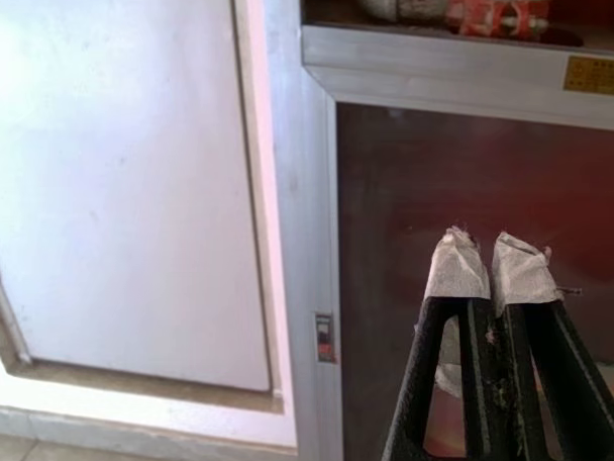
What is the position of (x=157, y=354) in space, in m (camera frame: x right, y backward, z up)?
(-0.287, -1.339, -0.245)

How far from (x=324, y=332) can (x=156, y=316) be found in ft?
1.642

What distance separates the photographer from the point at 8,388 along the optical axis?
58.12 inches

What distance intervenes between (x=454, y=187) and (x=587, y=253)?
17.4cm

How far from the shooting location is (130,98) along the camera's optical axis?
104.4 centimetres

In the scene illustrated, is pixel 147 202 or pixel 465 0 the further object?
pixel 147 202

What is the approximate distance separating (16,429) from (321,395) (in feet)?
2.899

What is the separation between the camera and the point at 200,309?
1.238 meters

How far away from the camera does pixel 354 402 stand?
94.3 cm

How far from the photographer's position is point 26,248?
4.185ft

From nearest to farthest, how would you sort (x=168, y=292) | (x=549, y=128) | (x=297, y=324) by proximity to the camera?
(x=549, y=128) < (x=297, y=324) < (x=168, y=292)

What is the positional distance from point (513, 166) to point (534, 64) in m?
0.111

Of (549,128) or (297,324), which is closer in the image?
(549,128)

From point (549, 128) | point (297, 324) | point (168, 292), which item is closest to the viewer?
point (549, 128)

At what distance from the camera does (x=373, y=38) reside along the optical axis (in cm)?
66.2

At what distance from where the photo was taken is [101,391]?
1.401 m

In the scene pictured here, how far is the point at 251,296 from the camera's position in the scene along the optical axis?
118.7cm

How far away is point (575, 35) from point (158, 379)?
1058 mm

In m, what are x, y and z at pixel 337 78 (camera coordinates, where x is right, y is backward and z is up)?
(0.035, -0.694, 0.157)

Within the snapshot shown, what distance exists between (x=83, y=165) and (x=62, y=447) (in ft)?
2.289

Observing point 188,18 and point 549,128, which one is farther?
point 188,18

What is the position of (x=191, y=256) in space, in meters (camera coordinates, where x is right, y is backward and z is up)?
(-0.192, -1.177, -0.046)

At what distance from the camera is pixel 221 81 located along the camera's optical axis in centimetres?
98.4
